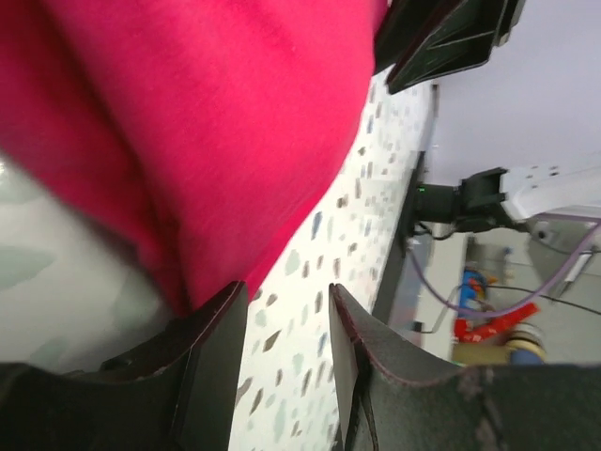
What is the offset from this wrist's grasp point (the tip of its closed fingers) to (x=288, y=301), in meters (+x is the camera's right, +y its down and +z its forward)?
(-0.002, 0.017, 0.063)

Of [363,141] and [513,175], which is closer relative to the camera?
[363,141]

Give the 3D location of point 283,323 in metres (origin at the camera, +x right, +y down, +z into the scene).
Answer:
(-0.013, 0.054, 0.209)

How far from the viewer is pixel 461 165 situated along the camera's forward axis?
0.882m

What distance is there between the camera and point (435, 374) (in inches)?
2.44

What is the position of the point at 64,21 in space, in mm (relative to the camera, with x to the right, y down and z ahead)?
(-46, -39, 69)

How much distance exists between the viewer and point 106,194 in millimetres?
88

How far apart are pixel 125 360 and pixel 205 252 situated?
0.136ft

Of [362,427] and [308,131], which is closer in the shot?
[362,427]

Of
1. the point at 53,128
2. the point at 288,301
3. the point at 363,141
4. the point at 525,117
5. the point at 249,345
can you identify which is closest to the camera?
the point at 53,128

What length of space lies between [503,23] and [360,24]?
14.4 centimetres

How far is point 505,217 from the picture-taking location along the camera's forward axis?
1.736ft

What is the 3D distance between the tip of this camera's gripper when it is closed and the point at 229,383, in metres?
0.046

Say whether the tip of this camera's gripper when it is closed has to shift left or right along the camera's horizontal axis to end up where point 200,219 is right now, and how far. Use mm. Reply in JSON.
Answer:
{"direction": "left", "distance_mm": 21}

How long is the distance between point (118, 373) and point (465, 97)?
32.85 inches

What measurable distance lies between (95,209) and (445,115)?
0.832 meters

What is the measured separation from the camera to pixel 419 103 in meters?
0.582

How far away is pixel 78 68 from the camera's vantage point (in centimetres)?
7.5

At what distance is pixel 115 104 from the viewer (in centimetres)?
7.8

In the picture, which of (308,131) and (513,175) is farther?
(513,175)

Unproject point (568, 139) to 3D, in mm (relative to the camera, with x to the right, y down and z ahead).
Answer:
(540, -183, 745)

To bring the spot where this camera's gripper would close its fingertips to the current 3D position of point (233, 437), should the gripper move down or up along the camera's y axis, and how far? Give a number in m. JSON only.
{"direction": "down", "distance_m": 0.075}

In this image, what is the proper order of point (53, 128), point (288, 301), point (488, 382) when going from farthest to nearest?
point (288, 301), point (53, 128), point (488, 382)

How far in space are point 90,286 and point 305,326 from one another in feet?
0.552

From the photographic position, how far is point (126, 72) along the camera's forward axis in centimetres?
7.5

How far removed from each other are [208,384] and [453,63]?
271mm

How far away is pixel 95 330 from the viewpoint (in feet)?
0.316
